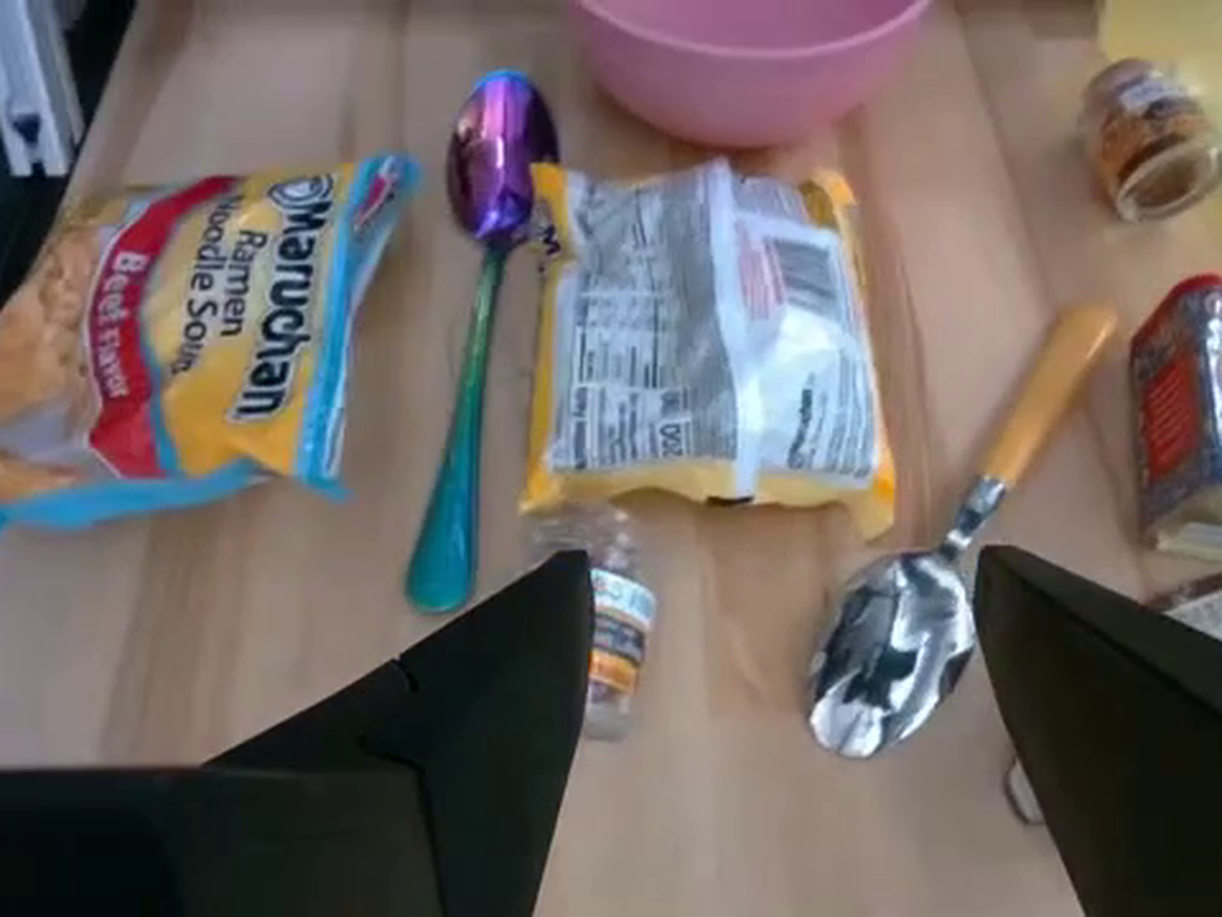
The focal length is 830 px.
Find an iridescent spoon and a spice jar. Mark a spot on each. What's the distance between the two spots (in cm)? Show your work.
Iridescent spoon: pixel (502, 141), depth ≈ 29.9 cm
Spice jar: pixel (1146, 126), depth ≈ 31.2 cm
Gap across the image ≈ 24.0 cm
Depth gap = 31.2 - 29.9 = 1.3 cm
Straight-line distance = sqrt(gap across the image^2 + depth gap^2) = sqrt(24.0^2 + 1.3^2) = 24.0 cm
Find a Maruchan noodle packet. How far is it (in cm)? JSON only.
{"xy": [146, 390], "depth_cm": 22.3}
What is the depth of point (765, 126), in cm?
30.8
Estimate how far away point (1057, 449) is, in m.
0.285
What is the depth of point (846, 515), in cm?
26.8
